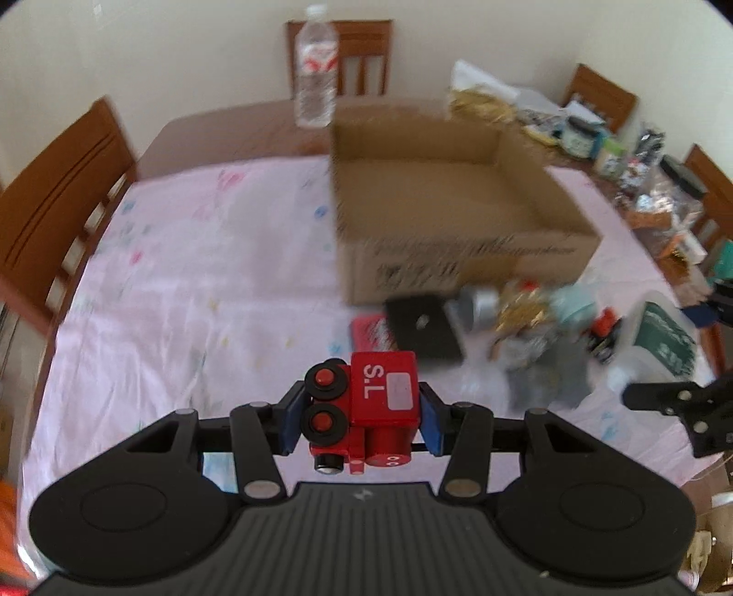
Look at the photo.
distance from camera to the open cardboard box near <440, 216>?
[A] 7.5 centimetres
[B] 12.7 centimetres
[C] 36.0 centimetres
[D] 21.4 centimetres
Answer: C
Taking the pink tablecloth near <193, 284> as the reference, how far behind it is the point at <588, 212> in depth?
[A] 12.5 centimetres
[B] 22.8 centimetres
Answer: A
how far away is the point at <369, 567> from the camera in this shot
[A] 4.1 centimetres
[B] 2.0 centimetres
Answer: A
